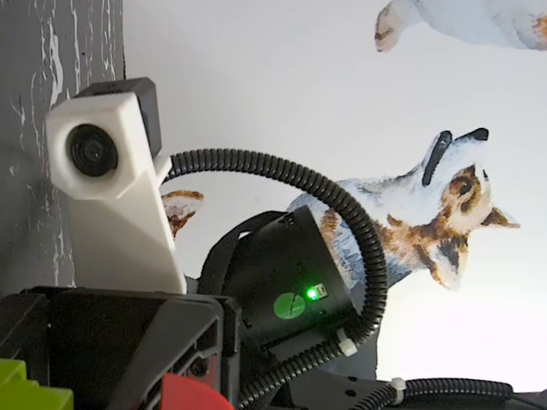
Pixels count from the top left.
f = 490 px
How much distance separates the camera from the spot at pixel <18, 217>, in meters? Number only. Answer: 0.201
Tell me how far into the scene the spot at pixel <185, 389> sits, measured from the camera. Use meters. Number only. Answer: 0.113
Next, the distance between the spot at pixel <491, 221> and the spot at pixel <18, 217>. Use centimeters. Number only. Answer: 58.7
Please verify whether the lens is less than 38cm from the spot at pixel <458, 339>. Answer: no
